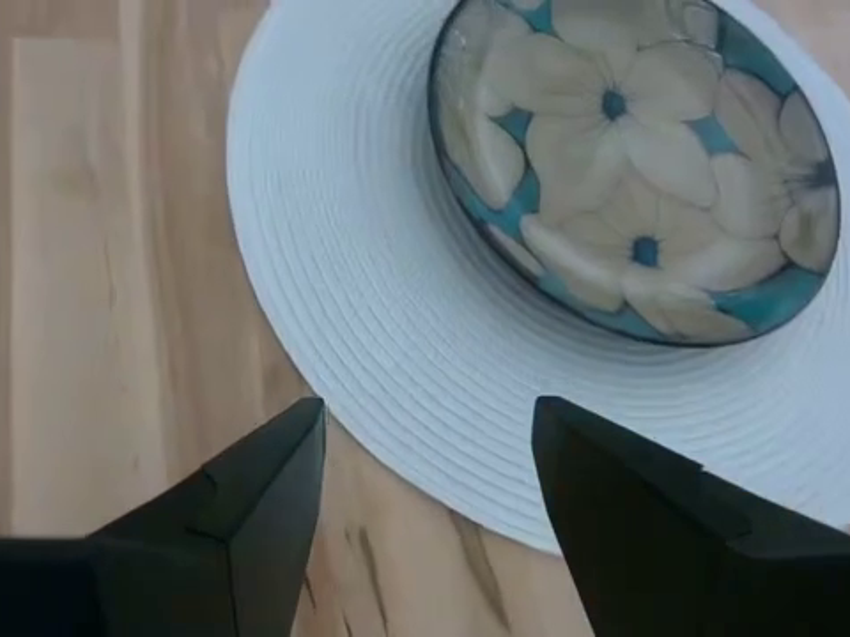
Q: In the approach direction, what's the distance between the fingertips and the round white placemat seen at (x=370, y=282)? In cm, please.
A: 13.7 centimeters.
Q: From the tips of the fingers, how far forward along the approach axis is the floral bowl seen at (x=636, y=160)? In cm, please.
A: 20.1 centimeters.
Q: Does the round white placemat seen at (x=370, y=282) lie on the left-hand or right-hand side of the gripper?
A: Left.
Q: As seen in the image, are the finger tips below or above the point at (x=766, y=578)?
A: Above.
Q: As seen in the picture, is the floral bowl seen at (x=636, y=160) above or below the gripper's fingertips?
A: Above.
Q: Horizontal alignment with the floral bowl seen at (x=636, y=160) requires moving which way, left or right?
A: Right.
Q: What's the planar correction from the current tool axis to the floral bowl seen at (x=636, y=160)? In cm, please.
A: Right: 12.0 centimeters; up: 3.2 centimeters.
